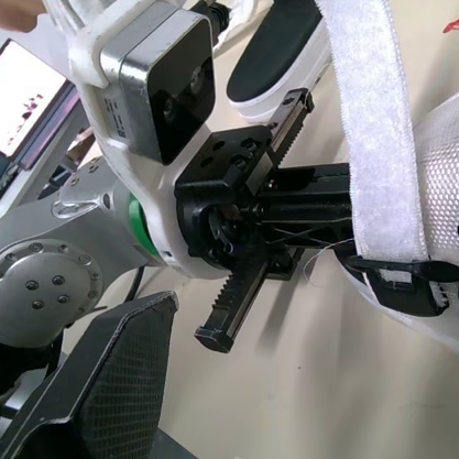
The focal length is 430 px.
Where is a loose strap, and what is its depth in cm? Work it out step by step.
Position in the image: (376, 141)
Edge pixels: (345, 132), (410, 122)
Size in pixels = √((410 - 345)² + (132 - 122)²) = 66 px
True size ≈ 1.6 cm
Depth = focal length · true size / size in pixels = 430 · 1.6 / 66 = 10.4 cm
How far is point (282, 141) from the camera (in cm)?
18.5
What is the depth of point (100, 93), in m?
0.134
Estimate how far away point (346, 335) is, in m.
0.192
